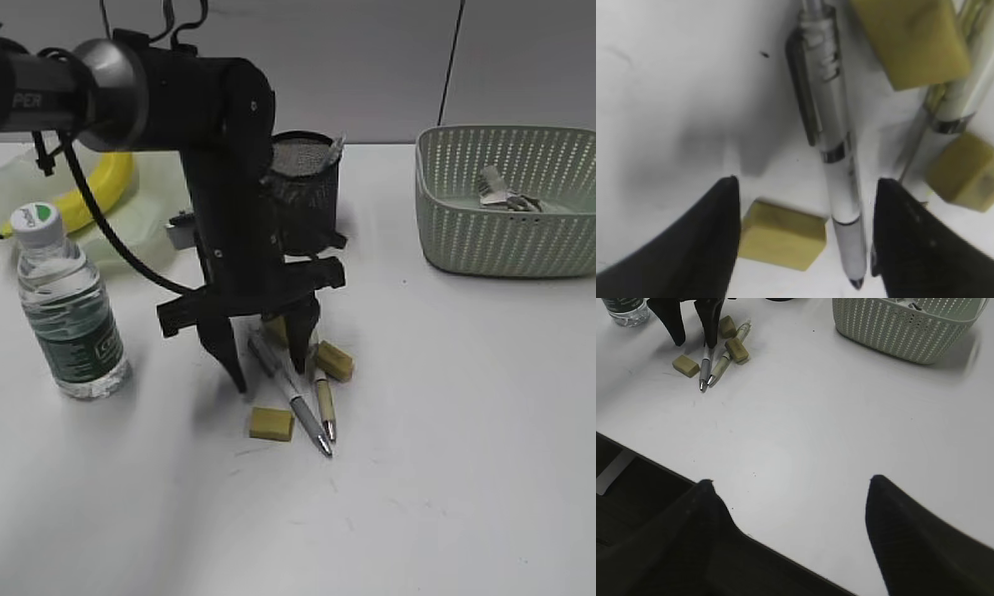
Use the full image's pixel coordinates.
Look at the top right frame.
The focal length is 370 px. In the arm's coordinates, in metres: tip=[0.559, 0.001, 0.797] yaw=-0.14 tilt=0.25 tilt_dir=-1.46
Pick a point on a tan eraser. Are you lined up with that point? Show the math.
Tan eraser: at (781, 234)
Spot straight below the gripper: (802, 162)
Error right in the picture ~ -0.009 m
Error up in the picture ~ -0.030 m
Picture right, in the arm's axes = (cos(yaw), sin(yaw)) = (cos(-0.14), sin(-0.14)) = (0.990, -0.140)
Picture up, in the arm's axes = (-sin(yaw), cos(yaw)) = (0.140, 0.990)
Move = error right * picture right + error up * picture up = -0.009 * (0.990, -0.140) + (-0.030) * (0.140, 0.990) = (-0.013, -0.028) m
Goal = tip + move = (0.559, 0.001) + (-0.013, -0.028) = (0.546, -0.027) m
Distance to move = sqrt((-0.013)**2 + (-0.028)**2) = 0.031 m
Lined up (within 0.02 m)? 0.031 >= 0.02, so no
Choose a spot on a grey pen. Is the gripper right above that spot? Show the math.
Grey pen: at (834, 142)
Spot straight below the gripper: (802, 162)
Error right in the picture ~ 0.010 m
Error up in the picture ~ 0.016 m
Picture right, in the arm's axes = (cos(yaw), sin(yaw)) = (cos(-0.14), sin(-0.14)) = (0.990, -0.140)
Picture up, in the arm's axes = (-sin(yaw), cos(yaw)) = (0.140, 0.990)
Move = error right * picture right + error up * picture up = 0.010 * (0.990, -0.140) + 0.016 * (0.140, 0.990) = (0.012, 0.014) m
Goal = tip + move = (0.559, 0.001) + (0.012, 0.014) = (0.571, 0.015) m
Distance to move = sqrt(0.012**2 + 0.014**2) = 0.018 m
Lined up (within 0.02 m)? 0.018 < 0.02, so yes
